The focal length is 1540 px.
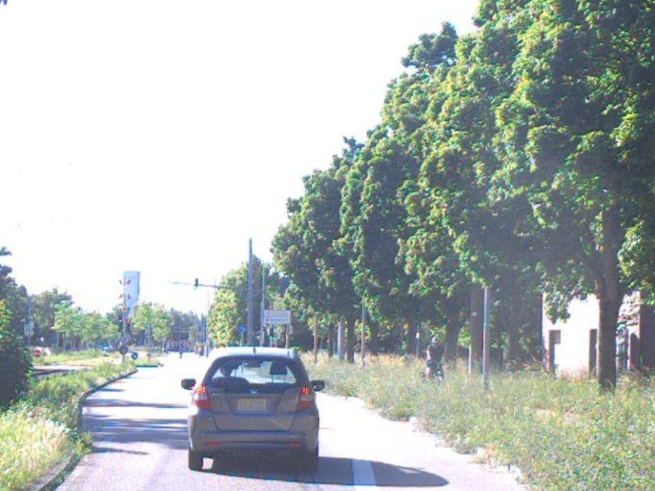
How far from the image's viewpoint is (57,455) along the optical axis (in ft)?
62.2

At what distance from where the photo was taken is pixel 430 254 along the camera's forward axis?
49611 mm

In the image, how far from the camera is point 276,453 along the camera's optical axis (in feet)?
62.5

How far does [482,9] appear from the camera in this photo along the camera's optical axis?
3720 cm

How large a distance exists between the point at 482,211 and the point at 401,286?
74.5 feet

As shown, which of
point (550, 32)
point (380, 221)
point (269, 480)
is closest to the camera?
point (269, 480)

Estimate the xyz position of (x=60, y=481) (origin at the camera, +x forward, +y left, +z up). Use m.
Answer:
(16.92, 2.96, -2.50)

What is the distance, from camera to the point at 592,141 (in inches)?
948

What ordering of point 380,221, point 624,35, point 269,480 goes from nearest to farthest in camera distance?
point 269,480
point 624,35
point 380,221

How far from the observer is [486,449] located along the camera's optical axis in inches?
840

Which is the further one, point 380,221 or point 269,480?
point 380,221

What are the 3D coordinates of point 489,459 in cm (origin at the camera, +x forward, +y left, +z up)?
(2006, -212, -266)

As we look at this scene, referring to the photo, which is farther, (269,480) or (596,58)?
(596,58)

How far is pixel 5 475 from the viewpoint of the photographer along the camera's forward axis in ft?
48.9

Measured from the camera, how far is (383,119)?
60525 mm

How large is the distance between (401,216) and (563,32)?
116ft

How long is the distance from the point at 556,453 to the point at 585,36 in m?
9.81

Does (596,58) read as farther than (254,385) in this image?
Yes

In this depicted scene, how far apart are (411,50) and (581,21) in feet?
127

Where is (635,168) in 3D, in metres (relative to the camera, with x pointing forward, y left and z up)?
(23.94, -4.74, 1.12)

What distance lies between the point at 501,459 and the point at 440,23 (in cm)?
4289

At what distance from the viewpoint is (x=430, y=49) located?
6211cm

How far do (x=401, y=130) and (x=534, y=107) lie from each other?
114 feet
